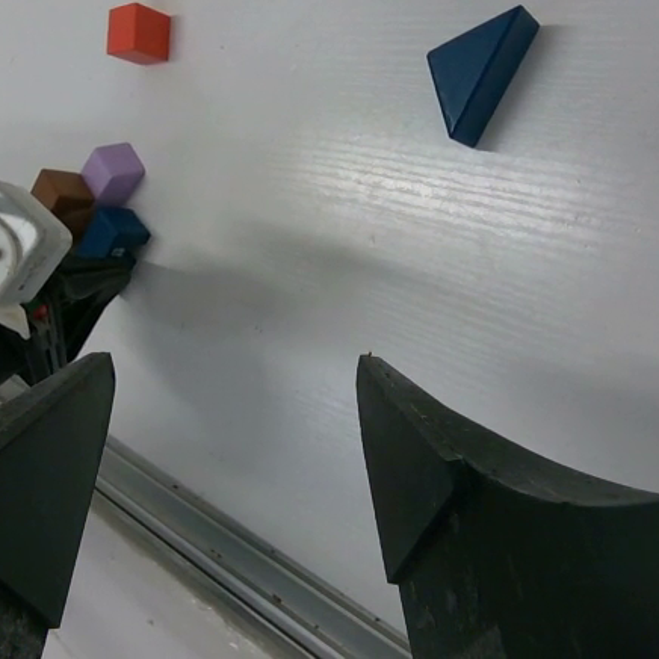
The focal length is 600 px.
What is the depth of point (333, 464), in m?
0.333
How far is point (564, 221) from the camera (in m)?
0.252
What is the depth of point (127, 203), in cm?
43.5
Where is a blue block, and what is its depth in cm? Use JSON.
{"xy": [472, 68], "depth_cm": 24.5}
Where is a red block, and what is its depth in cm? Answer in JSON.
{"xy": [139, 30], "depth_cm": 37.8}
